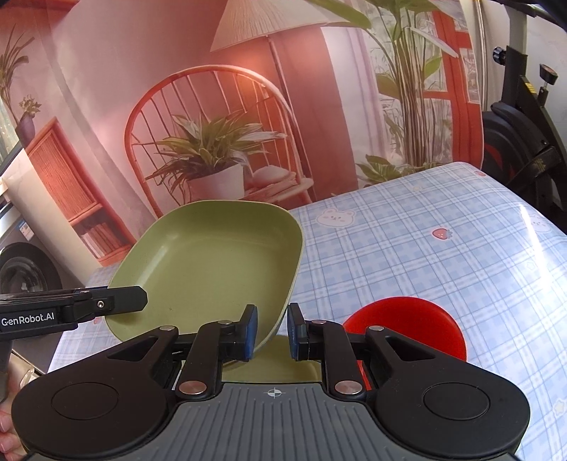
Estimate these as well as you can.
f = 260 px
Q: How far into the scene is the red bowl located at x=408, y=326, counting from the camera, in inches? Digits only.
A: 8.6
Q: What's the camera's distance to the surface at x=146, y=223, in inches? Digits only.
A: 28.5
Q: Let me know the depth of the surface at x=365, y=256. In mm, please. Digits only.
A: 355
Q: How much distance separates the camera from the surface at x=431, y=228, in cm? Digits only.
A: 34.5
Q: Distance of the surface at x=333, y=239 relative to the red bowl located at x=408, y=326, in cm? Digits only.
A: 20.9
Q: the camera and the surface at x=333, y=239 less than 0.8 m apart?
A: Yes
